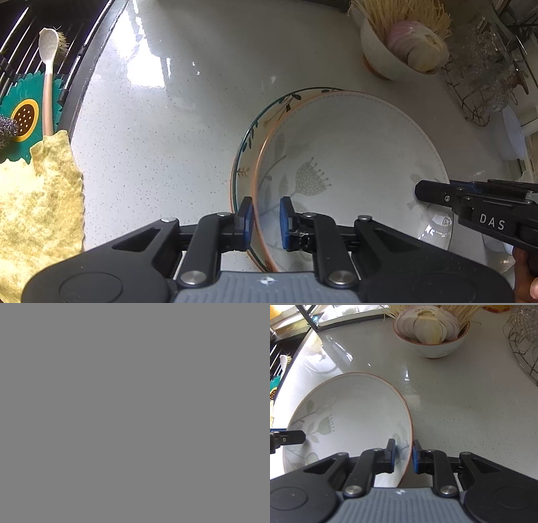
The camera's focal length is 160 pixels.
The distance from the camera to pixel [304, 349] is 36 cm.
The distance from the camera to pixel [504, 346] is 25 cm.
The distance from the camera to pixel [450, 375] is 25 cm.
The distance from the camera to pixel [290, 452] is 17 cm.
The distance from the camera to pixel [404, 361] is 27 cm.
